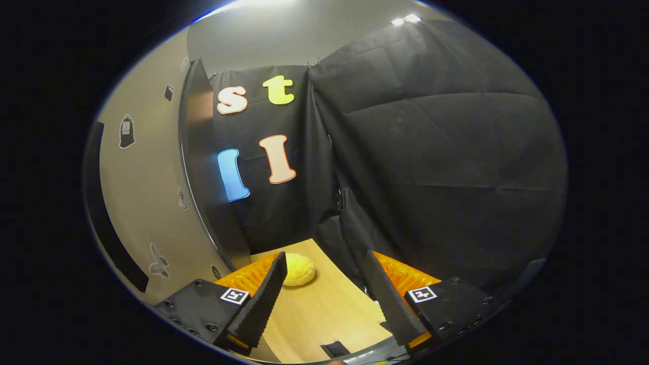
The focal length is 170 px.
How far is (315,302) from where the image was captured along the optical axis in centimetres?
14.9

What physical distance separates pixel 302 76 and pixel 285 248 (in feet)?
1.651

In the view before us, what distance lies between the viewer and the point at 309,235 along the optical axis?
0.401 meters

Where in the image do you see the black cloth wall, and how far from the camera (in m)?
(431,152), 0.190 m

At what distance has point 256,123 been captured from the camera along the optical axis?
32.3 cm

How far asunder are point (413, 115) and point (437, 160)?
8.3 cm

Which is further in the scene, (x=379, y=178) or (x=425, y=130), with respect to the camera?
(x=379, y=178)

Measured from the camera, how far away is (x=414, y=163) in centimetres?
21.4

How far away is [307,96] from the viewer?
0.370 metres

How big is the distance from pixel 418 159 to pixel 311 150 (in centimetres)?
24.7

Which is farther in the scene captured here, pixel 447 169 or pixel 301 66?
pixel 301 66

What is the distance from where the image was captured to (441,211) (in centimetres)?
19.7

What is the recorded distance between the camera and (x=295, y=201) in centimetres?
37.8

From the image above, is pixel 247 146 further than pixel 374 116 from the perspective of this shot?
Yes

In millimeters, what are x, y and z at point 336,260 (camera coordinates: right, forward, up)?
(28, 381, -220)

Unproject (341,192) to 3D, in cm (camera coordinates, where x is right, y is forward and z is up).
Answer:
(3.9, 38.4, -1.8)

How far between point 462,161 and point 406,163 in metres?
0.089

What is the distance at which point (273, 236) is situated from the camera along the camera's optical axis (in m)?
0.357
